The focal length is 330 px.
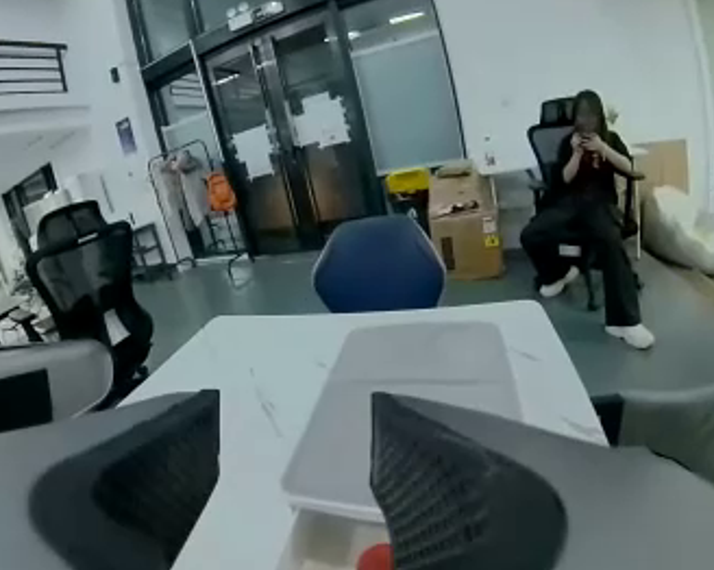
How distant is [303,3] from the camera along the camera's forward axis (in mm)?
2403

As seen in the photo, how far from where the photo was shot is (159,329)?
2514 millimetres

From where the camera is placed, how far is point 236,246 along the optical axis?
3.78 meters

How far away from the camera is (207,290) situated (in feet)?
10.21

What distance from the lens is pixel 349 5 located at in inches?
95.59

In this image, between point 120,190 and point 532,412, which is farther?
point 120,190

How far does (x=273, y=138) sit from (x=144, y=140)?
1639 mm

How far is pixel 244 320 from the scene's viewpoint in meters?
0.72

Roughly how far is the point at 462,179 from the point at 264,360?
230.4 cm

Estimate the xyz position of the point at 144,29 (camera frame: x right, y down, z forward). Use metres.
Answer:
(-2.582, -3.167, 2.802)

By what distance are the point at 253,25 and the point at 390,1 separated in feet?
4.52

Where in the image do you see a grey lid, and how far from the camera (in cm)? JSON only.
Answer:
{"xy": [342, 423], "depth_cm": 30.8}

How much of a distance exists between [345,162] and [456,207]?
127.8 centimetres

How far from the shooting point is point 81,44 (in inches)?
102.83

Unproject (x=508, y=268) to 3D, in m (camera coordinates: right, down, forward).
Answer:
(1.113, -0.100, 2.374)

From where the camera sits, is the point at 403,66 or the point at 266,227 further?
the point at 266,227

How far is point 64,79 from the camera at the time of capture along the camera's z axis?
280.0cm
